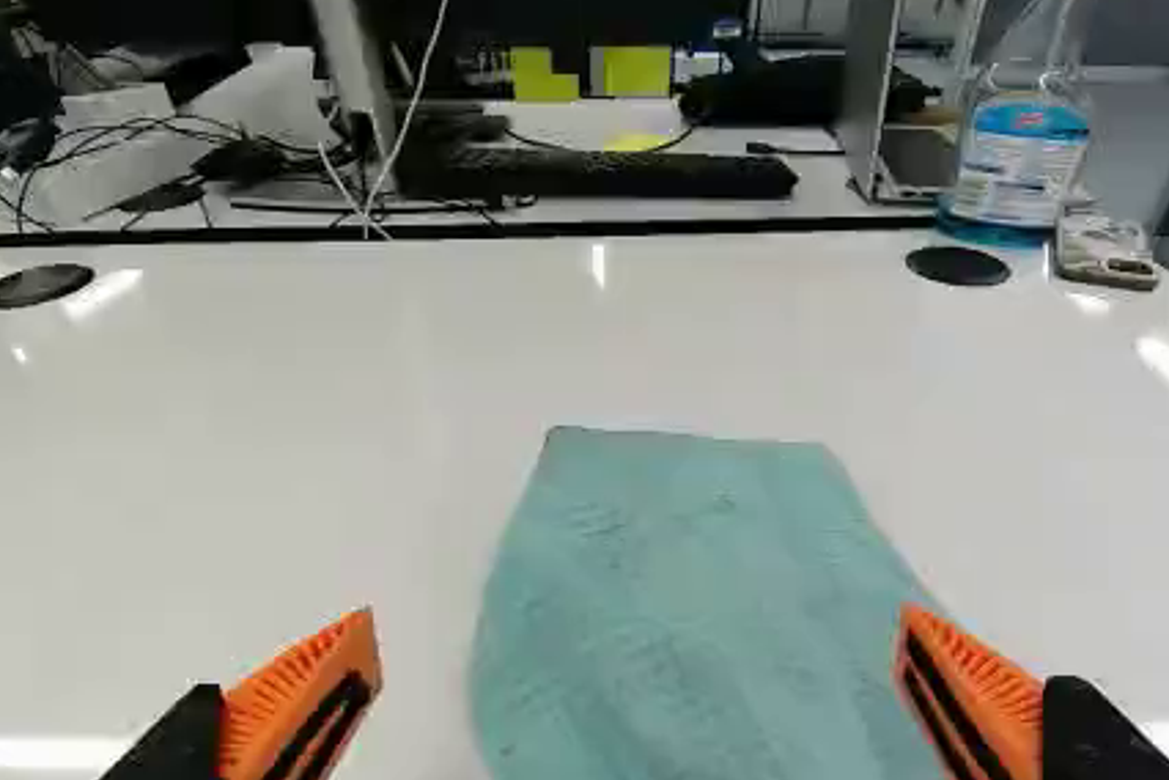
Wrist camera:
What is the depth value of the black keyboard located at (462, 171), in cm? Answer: 71 cm
